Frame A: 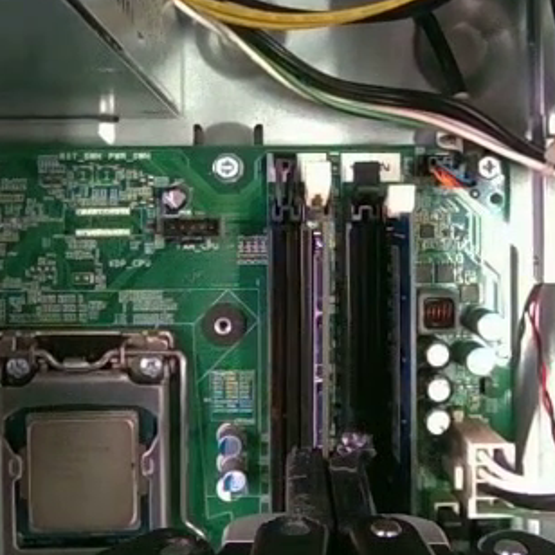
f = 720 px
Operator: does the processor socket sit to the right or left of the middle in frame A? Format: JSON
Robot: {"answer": "left"}
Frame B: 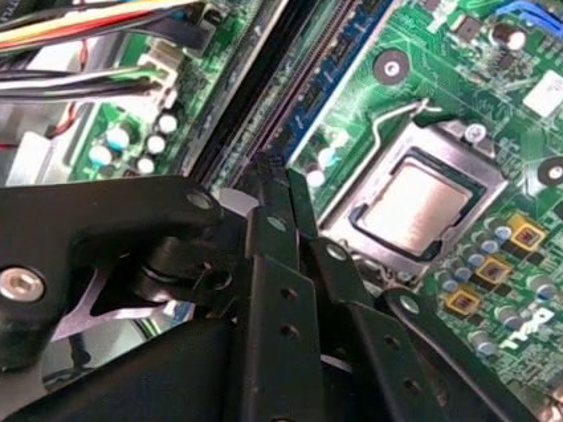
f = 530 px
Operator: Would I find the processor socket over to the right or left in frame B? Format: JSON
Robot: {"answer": "right"}
